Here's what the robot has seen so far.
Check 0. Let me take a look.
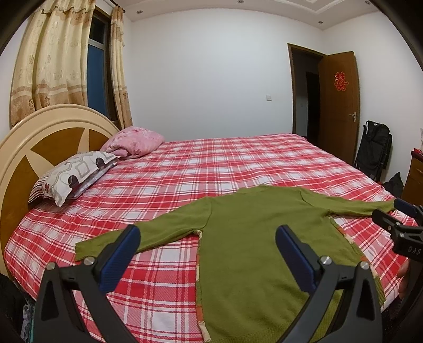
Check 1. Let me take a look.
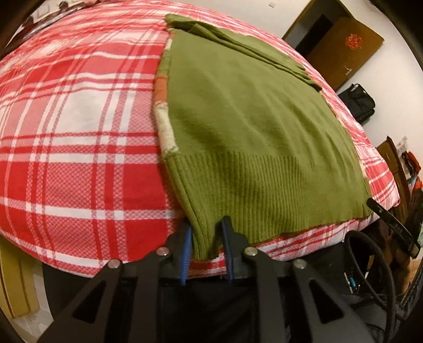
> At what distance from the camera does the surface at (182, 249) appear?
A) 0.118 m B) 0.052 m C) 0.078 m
C
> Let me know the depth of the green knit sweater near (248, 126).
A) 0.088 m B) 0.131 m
B
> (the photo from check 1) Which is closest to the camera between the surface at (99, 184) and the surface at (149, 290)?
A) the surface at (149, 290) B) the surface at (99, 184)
A
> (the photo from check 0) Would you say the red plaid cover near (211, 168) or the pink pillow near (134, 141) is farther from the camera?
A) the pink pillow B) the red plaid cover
A
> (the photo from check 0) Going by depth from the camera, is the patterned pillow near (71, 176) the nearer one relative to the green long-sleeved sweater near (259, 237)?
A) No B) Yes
A
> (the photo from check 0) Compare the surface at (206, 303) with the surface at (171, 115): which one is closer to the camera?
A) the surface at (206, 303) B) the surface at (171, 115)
A
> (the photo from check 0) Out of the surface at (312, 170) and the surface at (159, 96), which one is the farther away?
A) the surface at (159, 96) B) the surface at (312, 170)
A
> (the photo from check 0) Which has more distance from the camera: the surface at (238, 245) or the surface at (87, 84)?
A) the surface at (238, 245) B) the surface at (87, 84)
B
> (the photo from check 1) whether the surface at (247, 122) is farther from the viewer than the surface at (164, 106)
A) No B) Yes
B
